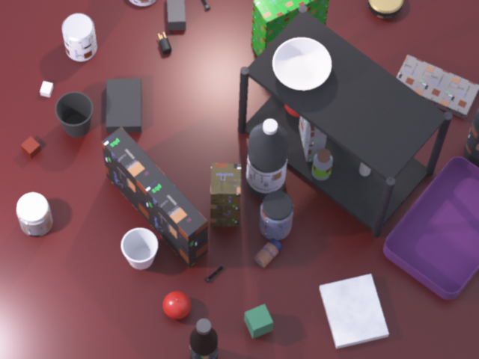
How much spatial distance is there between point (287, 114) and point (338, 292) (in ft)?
1.477

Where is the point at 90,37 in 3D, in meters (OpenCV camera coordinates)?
(-0.345, -0.330, 3.658)

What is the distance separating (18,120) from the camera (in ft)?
12.085

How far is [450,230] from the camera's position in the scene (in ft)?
11.789

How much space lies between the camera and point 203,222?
11.098 ft

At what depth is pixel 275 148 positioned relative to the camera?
11.115 feet

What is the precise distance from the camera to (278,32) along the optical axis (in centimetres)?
363.5

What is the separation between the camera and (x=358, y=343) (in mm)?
3488

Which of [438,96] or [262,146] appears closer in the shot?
[262,146]

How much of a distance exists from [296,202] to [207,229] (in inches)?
10.97

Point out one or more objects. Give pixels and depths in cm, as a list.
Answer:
- bottle (266,158): 340.4 cm
- box (353,311): 349.5 cm

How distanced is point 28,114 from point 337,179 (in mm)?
736

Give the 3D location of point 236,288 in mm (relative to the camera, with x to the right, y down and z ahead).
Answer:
(-8, 243, 3533)

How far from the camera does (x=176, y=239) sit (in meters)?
3.475

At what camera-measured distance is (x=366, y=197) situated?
3.607 m

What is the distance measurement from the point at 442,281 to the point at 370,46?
610 millimetres

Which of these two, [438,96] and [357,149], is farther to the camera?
[438,96]

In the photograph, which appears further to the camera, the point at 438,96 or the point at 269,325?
the point at 438,96
